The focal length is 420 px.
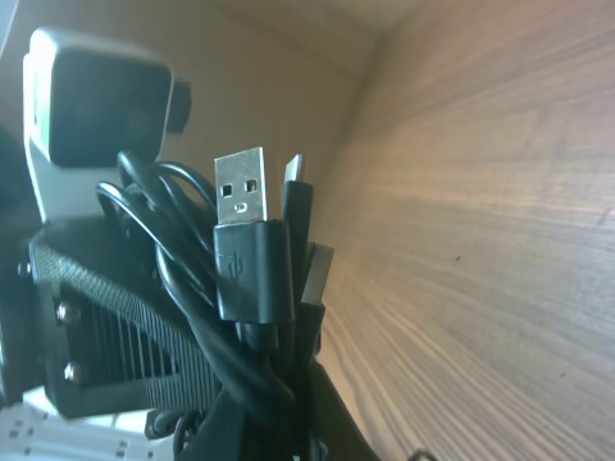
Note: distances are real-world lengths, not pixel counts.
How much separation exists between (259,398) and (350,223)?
0.64 metres

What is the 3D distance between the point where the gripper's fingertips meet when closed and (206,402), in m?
0.02

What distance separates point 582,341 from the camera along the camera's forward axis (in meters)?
0.27

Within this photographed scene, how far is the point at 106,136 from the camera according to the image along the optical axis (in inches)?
5.70

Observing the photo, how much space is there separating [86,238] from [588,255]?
309mm

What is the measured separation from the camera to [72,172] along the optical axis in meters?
0.14

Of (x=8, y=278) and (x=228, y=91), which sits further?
(x=228, y=91)

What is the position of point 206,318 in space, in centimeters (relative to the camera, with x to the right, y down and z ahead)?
(-2.1, 1.8, 8.6)

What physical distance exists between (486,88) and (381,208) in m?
0.21

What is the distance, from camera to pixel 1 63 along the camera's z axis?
33.39 inches

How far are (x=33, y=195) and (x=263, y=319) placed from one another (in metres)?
0.17

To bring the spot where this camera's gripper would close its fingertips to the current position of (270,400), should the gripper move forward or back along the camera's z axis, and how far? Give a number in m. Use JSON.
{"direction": "back", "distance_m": 0.019}

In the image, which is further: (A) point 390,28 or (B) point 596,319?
(A) point 390,28

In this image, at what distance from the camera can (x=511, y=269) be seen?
0.35 m

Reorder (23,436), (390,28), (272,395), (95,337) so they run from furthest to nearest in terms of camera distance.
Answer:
(390,28), (23,436), (95,337), (272,395)

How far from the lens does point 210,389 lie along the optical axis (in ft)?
0.33

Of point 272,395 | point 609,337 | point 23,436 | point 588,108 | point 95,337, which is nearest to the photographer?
point 272,395

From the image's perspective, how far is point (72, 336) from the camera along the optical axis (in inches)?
4.87

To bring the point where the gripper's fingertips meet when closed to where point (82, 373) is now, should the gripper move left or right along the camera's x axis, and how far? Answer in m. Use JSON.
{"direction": "left", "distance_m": 0.063}

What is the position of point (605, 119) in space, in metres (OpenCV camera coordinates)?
(0.221, -0.082, 0.319)

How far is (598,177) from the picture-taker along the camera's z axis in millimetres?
307

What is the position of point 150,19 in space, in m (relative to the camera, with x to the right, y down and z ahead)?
(-0.343, -0.460, 0.880)

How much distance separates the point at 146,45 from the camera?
2.898 ft

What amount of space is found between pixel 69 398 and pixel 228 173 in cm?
9.2

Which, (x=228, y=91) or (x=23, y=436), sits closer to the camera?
(x=23, y=436)

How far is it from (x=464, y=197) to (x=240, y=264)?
403 mm

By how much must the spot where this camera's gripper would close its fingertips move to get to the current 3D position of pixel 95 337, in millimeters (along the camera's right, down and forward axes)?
(-58, -2, 26)
